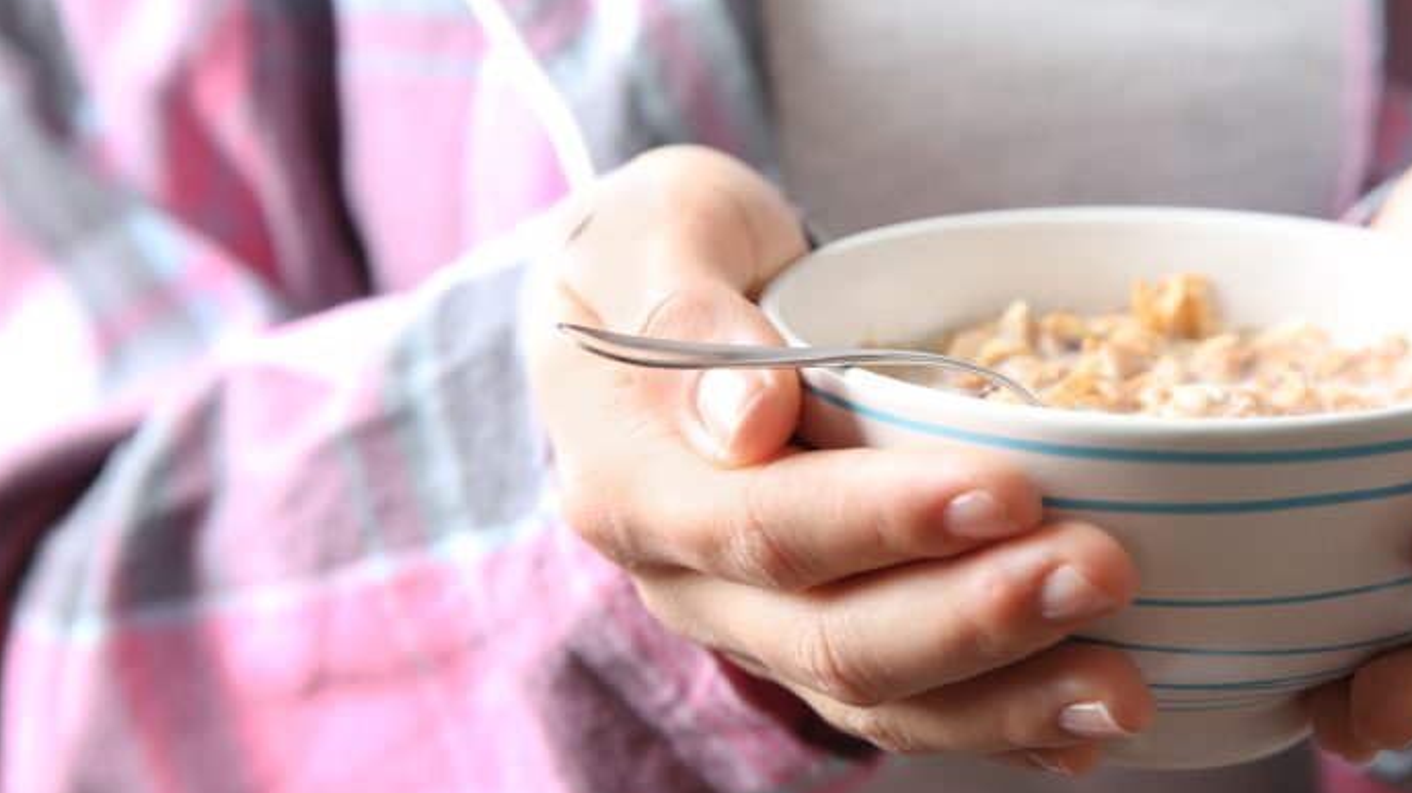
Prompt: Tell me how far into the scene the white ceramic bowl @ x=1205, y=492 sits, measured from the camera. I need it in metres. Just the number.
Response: 0.419

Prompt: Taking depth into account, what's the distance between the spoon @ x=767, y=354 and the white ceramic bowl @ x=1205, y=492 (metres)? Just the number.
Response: 0.080

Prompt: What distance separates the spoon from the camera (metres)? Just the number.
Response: 0.439

